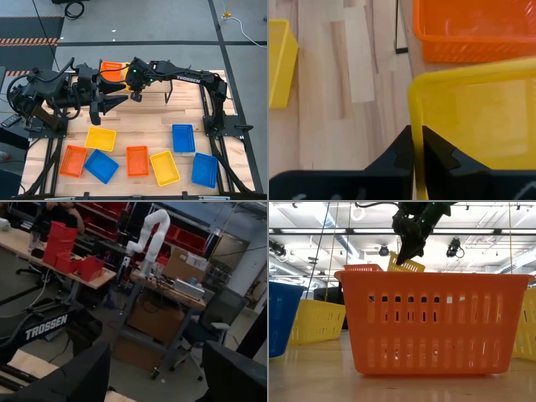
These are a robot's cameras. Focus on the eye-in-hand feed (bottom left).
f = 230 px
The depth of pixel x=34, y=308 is 0.39 m.
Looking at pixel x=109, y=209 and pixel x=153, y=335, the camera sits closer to pixel x=153, y=335.
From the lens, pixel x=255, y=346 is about 0.57 m away.
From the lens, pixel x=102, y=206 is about 4.65 m away.
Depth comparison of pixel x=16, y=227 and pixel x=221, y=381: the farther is pixel x=16, y=227.
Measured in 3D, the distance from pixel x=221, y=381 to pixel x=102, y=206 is 4.99 m.
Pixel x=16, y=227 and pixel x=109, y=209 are 2.25 m apart.
